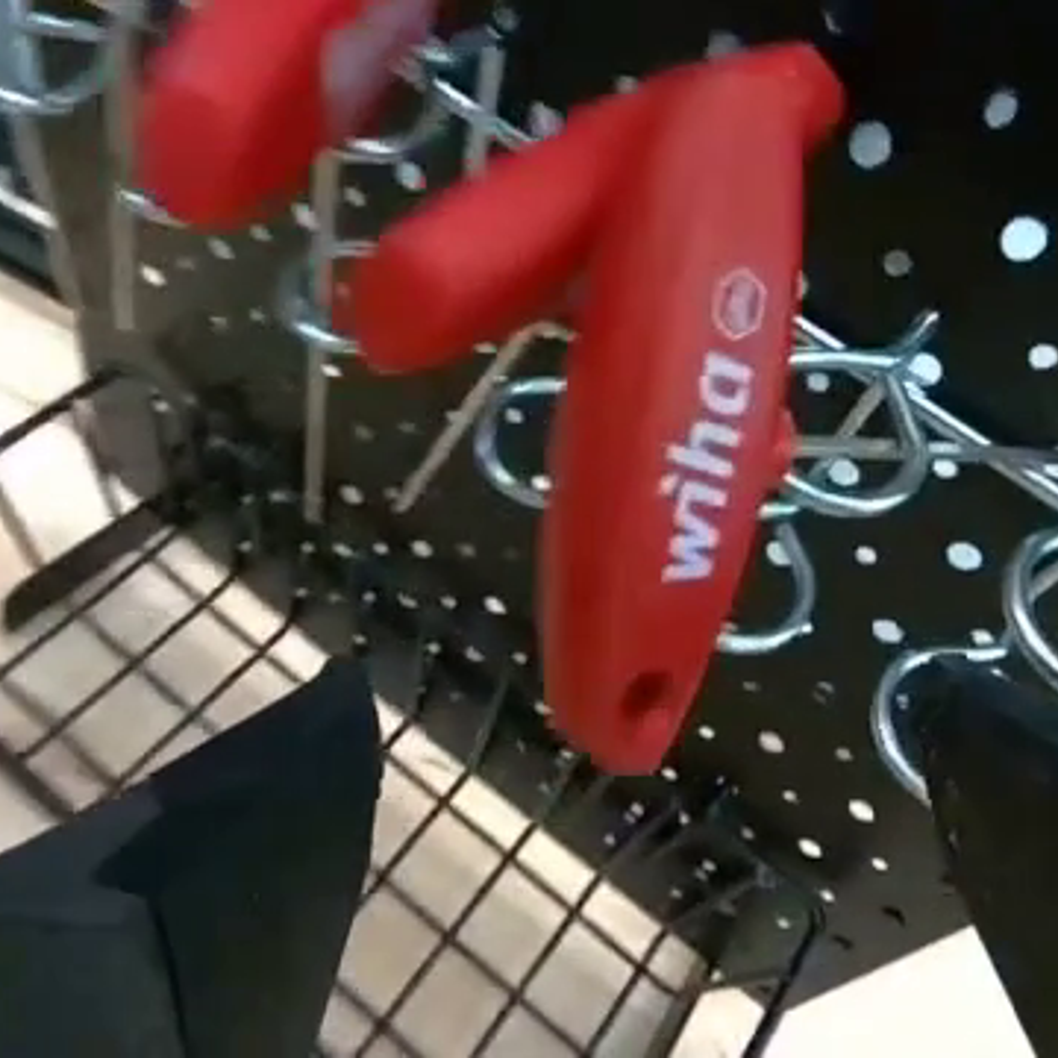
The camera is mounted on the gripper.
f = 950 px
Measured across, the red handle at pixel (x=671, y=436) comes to 2.5 cm.
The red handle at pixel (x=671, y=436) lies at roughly 10.2 cm from the camera.
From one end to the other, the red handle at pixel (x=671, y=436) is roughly 8.3 cm.
